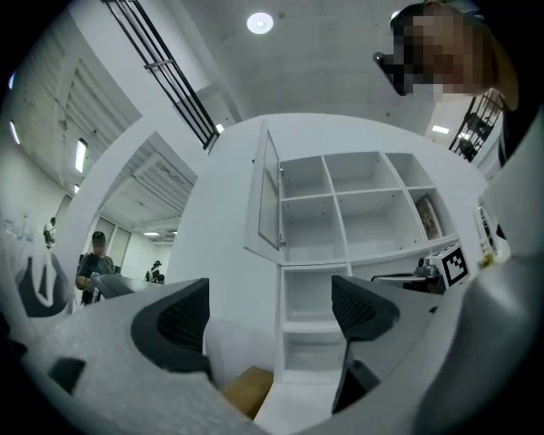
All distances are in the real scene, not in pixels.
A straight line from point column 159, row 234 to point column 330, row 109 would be 705.1 centimeters long.
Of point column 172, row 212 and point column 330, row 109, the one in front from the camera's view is point column 172, row 212.
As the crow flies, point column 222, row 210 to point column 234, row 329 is 91.8 centimeters.
